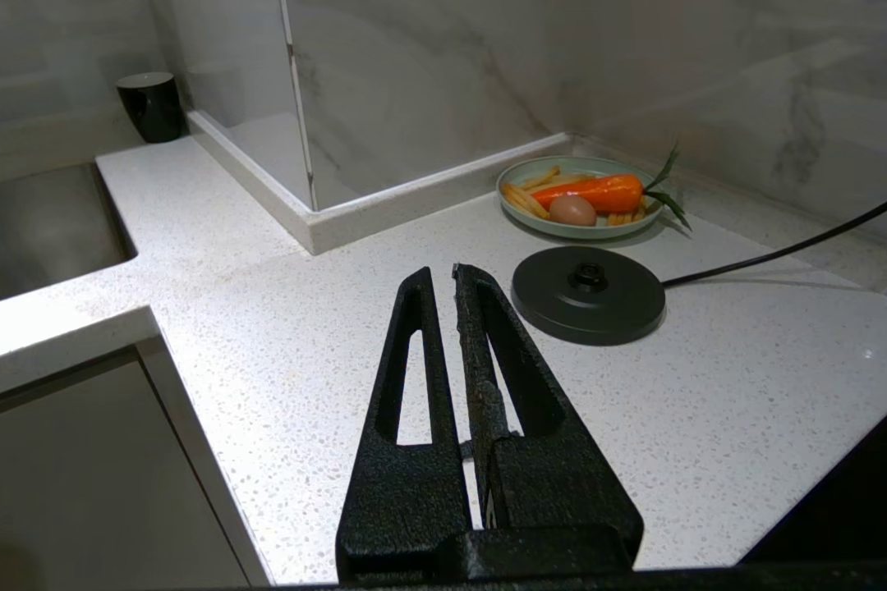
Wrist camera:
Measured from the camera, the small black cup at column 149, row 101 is 86.0 cm away.
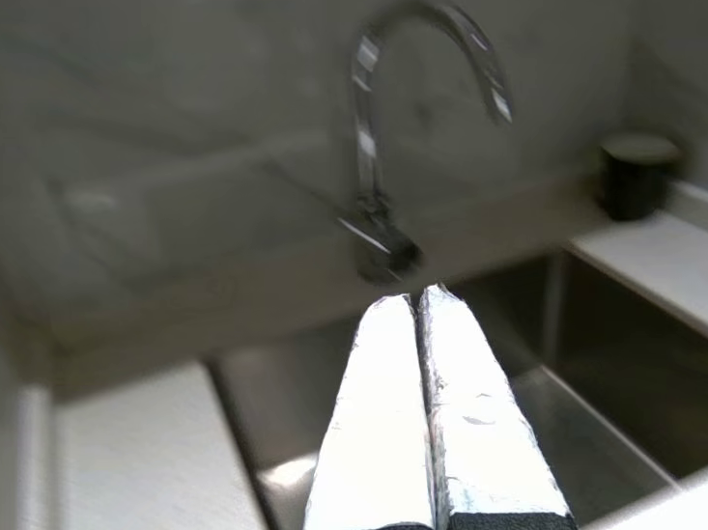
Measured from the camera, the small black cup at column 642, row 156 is 80.9 cm away.
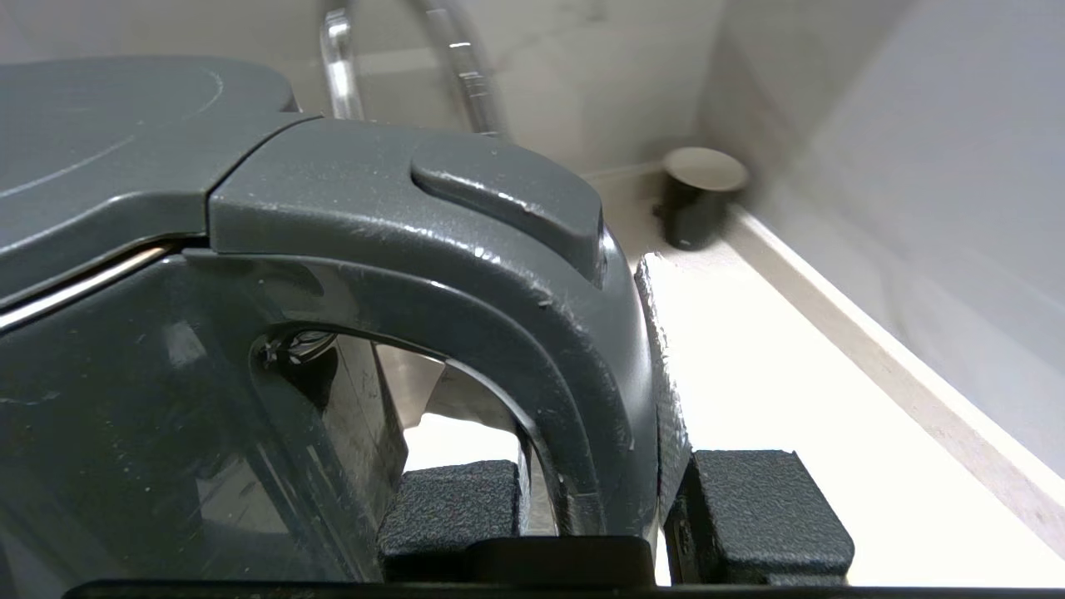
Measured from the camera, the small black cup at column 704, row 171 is 61.8 cm away.
